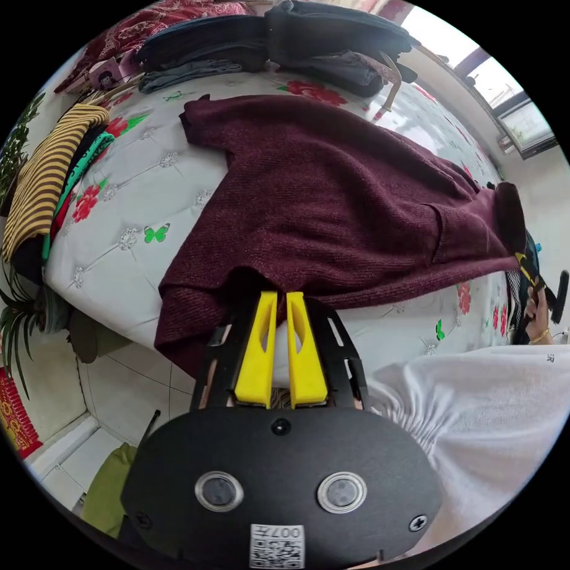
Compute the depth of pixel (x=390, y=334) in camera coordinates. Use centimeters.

approx. 21.8 centimeters

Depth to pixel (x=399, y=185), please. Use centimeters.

approx. 24.5 centimeters

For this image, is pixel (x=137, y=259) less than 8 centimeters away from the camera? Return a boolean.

false

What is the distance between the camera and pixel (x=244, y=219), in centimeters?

approx. 18.5 centimeters

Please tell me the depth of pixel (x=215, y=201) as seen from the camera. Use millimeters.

approx. 187 millimeters

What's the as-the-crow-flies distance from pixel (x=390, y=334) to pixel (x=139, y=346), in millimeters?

approx. 1339 millimeters

